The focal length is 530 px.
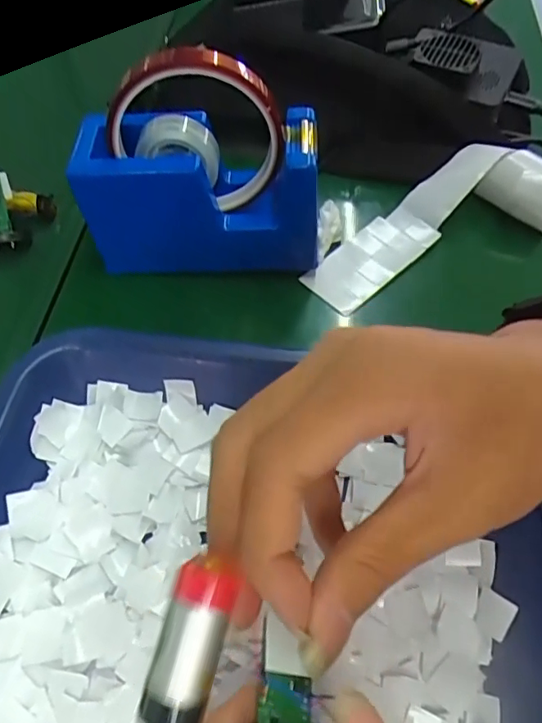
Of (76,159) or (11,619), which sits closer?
(11,619)

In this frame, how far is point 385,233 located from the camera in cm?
34.3

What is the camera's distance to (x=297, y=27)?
0.361 m

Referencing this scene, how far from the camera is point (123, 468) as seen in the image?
25.3 cm

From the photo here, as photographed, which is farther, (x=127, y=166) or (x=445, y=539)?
(x=127, y=166)

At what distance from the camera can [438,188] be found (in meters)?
0.349

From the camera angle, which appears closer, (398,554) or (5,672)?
(398,554)

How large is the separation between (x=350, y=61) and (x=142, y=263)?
20.0 cm

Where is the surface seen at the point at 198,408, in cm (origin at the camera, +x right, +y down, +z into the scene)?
(-3.7, 2.4, 26.7)

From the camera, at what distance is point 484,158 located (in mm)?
349

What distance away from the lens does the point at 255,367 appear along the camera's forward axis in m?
0.261

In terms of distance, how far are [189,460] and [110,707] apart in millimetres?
101

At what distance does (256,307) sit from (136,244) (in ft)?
0.262

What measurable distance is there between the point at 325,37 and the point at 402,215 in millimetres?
134

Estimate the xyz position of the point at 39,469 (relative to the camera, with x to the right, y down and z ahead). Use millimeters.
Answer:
(-107, 50, 245)

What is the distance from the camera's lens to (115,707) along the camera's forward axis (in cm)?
19.5

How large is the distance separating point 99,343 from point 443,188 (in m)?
0.241

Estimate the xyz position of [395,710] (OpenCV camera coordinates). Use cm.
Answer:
(4.7, 13.1, 19.9)

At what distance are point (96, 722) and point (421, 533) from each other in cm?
14.1

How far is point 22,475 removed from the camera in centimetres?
23.8

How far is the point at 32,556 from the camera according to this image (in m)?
0.230

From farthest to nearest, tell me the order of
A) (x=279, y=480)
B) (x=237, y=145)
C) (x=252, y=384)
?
1. (x=237, y=145)
2. (x=252, y=384)
3. (x=279, y=480)

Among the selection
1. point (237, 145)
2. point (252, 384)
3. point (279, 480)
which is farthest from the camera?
point (237, 145)
